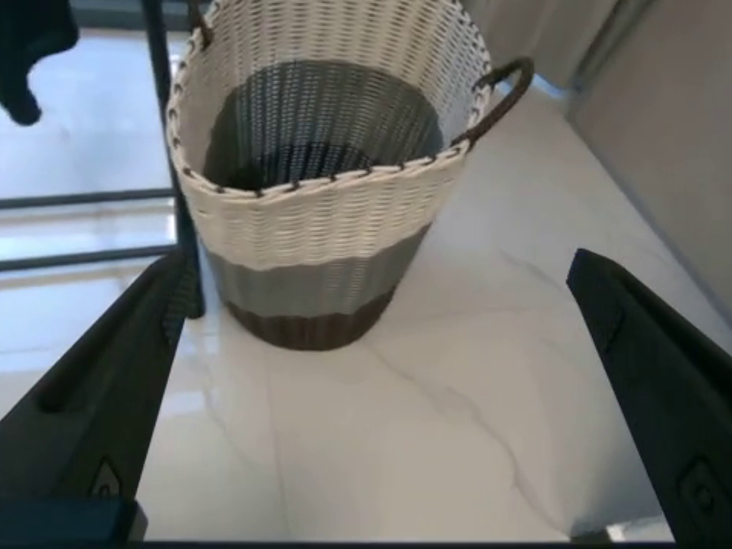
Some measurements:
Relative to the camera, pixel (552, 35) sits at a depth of 142.0 cm.
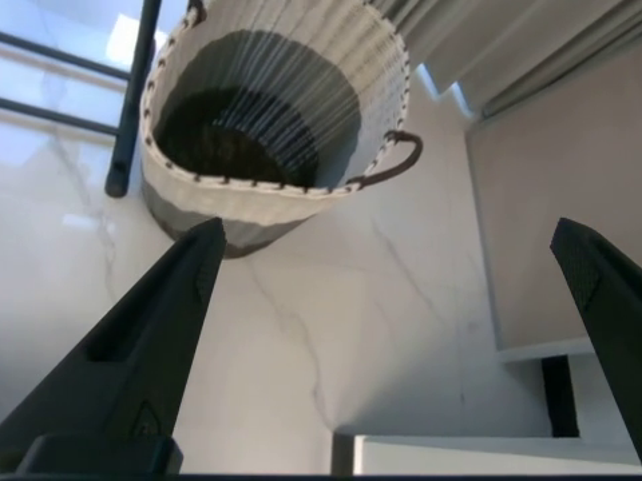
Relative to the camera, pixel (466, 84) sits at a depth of 155.9 cm.
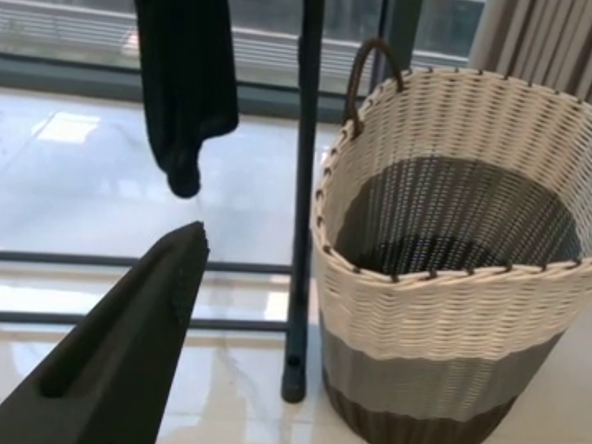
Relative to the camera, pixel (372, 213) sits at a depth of 83.5 cm.
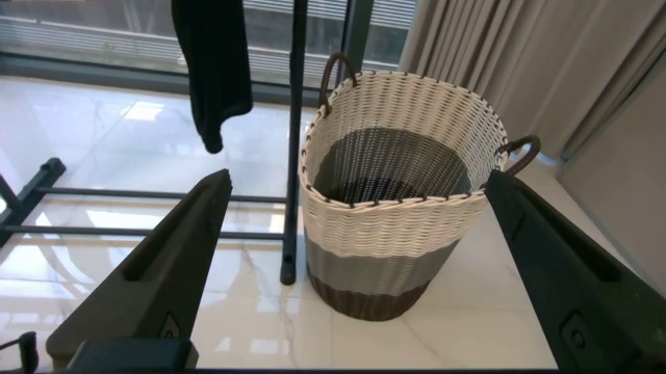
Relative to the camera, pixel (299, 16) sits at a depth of 63.4 cm.
